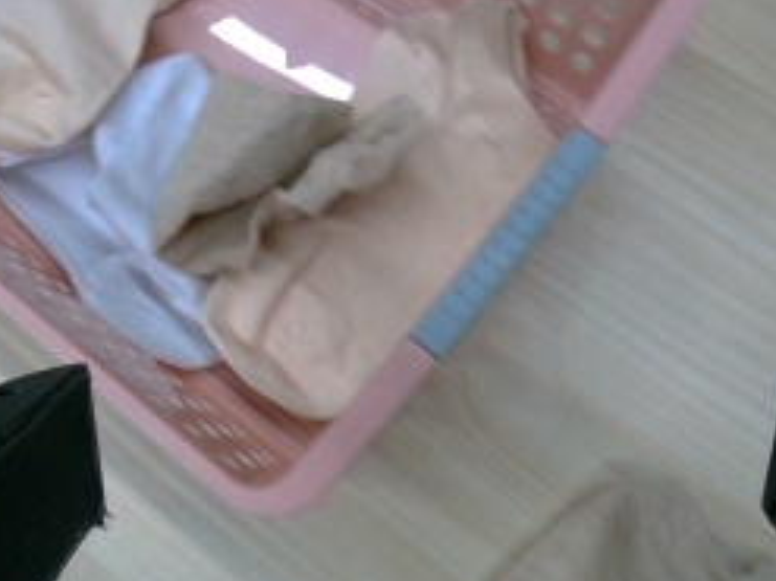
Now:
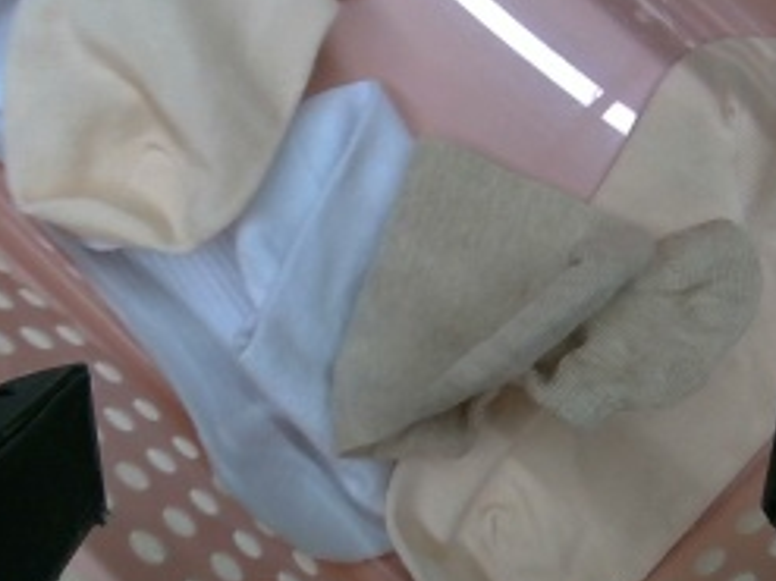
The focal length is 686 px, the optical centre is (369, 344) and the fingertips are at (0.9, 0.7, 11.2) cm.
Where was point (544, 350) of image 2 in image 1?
[284, 174]
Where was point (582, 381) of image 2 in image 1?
[307, 184]
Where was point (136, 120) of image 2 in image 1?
[28, 76]
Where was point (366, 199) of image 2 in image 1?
[181, 113]
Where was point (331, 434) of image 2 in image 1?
[153, 242]
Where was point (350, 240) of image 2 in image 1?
[171, 137]
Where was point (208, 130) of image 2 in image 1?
[72, 67]
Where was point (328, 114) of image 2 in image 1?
[159, 70]
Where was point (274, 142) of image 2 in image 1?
[119, 80]
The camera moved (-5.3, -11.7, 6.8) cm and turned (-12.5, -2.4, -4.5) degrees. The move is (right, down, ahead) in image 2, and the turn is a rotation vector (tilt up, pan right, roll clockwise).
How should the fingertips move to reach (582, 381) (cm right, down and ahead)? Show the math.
In image 1: (307, 184)
Lens distortion: small
Corrected for the turn = (307, 184) rotated by (12.5, 2.4, 4.5) degrees = (352, 12)
Parallax in y = 12 - 381 = -369 px
Pixels from centre = 12 - 344 = -332 px
Depth = (focal length * move down - pixels from centre * move ahead) / parallax = (686 * (-11.7) - (-332) * 6.8) / (-369) = (-8026.2 - (-2257.6)) / (-369) = -5768.6 / (-369) = 15.6 cm
Right of the camera = (x - centre x) * depth / focal length = (582 - 369) * 15.6 / 686 = 4.8 cm
Down from the camera = (y - centre y) * depth / focal length = (381 - 344) * 15.6 / 686 = 0.8 cm
Offset = (right, down, depth) - fingertips = (4.8, 0.8, 15.6) - (0.9, 0.7, 11.2) = (3.9, 0.1, 4.4) cm
Is that point where the fingertips would close? no
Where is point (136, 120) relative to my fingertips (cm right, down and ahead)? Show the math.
In image 1: (28, 76)
Lens distortion: small
Corrected for the turn = (28, 76) rotated by (12.5, 2.4, 4.5) degrees = (54, -137)
Parallax in y = -137 - 120 = -257 px
Pixels from centre = -137 - 344 = -481 px
Depth = (focal length * move down - pixels from centre * move ahead) / parallax = (686 * (-11.7) - (-481) * 6.8) / (-257) = (-8026.2 - (-3270.8)) / (-257) = -4755.4 / (-257) = 18.5 cm
Right of the camera = (x - centre x) * depth / focal length = (136 - 369) * 18.5 / 686 = -6.3 cm
Down from the camera = (y - centre y) * depth / focal length = (120 - 344) * 18.5 / 686 = -6.0 cm
Offset = (right, down, depth) - fingertips = (-6.3, -6.0, 18.5) - (0.9, 0.7, 11.2) = (-7.2, -6.7, 7.3) cm
Is that point where the fingertips would close? no
